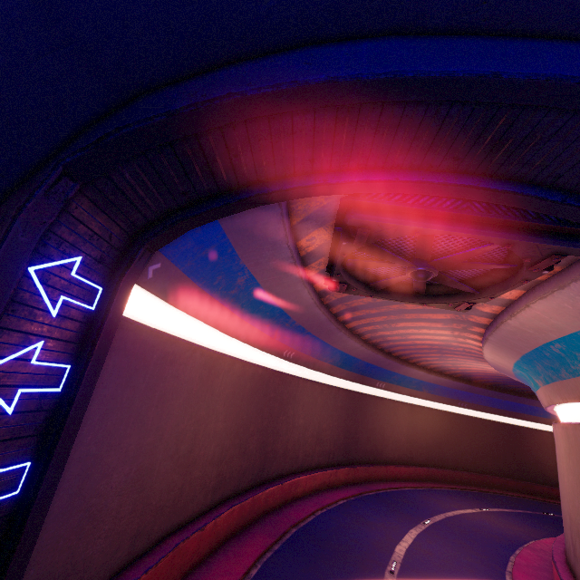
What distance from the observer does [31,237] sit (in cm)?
368

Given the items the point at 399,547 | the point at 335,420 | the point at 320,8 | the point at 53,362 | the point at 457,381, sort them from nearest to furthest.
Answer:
1. the point at 320,8
2. the point at 53,362
3. the point at 399,547
4. the point at 335,420
5. the point at 457,381

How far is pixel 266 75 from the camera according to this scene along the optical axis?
4074mm

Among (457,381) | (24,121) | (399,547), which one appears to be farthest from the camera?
(457,381)

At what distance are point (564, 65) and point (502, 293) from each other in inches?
268

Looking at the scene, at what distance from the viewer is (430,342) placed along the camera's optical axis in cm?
2202

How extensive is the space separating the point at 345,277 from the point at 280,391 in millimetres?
10933

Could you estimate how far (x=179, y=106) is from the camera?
3951 millimetres

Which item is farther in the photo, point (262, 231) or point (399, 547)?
point (399, 547)

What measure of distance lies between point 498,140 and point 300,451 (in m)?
21.4

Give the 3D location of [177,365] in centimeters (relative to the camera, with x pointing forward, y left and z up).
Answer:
(939, 365, -245)

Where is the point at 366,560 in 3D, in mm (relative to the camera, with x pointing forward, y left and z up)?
(13656, -3606, -12739)

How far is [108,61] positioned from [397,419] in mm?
35943

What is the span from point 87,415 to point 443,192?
8881mm

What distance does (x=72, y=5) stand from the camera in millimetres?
3020

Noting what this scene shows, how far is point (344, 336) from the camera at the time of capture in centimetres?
2038

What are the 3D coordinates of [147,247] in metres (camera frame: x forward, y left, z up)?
(5.80, 2.86, 0.84)

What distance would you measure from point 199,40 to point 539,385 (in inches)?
784

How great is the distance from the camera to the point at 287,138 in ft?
16.9

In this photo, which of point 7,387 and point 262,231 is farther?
point 262,231

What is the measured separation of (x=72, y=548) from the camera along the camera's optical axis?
625cm

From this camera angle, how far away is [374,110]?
4.77 metres

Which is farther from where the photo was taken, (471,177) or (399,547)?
(399,547)
